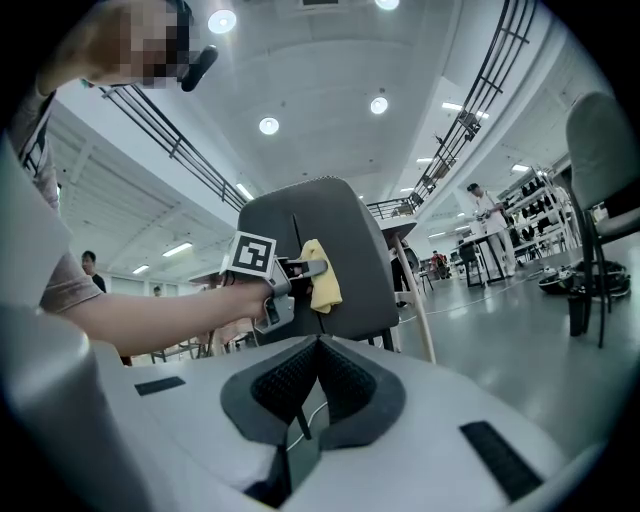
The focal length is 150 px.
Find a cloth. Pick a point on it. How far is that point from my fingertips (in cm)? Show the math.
Where the fingertips would meet: at (308, 330), depth ≈ 10.7 cm
Cloth: at (325, 296), depth ≈ 31.7 cm
Forward = object depth - fingertip depth = 31.7 - 10.7 = 21.0 cm
Right of the fingertips ≈ 2.3 cm
Down from the fingertips ≈ 2.5 cm
Distance = sqrt(forward^2 + right^2 + down^2) = sqrt(21.0^2 + 2.3^2 + 2.5^2) = 21.3 cm
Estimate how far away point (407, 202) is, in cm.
627.1
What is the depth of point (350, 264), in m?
0.36
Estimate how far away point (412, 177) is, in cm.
728.3
